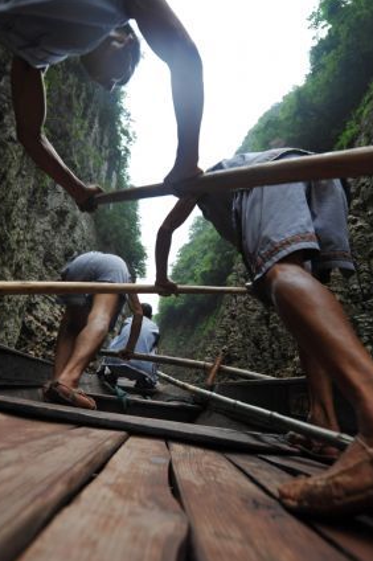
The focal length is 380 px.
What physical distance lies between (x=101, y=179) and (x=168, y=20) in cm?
1300

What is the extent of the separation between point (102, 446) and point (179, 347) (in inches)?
711

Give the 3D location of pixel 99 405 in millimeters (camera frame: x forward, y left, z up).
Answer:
(3253, 738, -1038)

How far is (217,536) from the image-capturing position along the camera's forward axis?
589 millimetres

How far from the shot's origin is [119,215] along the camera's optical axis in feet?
48.1

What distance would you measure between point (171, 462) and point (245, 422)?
1893 millimetres

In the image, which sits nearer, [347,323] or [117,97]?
[347,323]

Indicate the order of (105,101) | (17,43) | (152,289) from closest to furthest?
1. (17,43)
2. (152,289)
3. (105,101)

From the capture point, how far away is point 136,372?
528 cm

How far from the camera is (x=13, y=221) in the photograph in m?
5.84

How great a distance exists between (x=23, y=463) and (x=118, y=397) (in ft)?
8.00

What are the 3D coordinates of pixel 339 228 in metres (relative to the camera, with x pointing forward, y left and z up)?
(1.82, -0.72, 0.25)

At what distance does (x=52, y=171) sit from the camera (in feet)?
5.76

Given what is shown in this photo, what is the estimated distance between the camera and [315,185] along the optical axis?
5.93ft

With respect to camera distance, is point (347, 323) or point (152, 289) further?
point (152, 289)

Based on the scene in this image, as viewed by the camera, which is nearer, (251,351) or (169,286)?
(169,286)

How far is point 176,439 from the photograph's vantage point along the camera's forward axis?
5.03 feet

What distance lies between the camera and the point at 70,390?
2.22 meters

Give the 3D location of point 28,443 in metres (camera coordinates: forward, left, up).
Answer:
(0.95, 0.39, -0.40)

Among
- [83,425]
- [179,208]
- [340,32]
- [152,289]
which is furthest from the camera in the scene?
[340,32]

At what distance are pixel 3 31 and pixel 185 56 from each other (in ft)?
1.84

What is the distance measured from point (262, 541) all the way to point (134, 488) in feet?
0.86

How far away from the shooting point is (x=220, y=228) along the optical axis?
2179 mm
